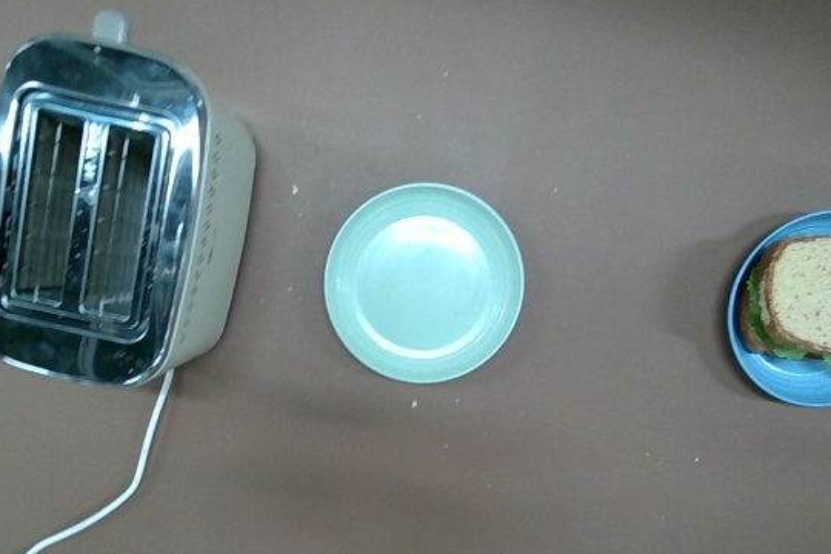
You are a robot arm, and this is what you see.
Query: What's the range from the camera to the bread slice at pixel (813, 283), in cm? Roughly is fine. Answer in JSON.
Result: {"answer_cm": 55}
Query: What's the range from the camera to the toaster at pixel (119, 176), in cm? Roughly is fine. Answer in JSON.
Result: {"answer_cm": 45}
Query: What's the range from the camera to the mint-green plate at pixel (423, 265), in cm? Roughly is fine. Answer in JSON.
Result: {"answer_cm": 61}
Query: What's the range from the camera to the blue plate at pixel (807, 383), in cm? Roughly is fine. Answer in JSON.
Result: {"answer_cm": 61}
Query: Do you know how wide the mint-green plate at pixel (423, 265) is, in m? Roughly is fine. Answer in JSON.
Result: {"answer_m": 0.20}
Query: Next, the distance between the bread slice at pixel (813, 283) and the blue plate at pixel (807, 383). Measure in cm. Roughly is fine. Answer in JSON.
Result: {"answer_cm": 12}
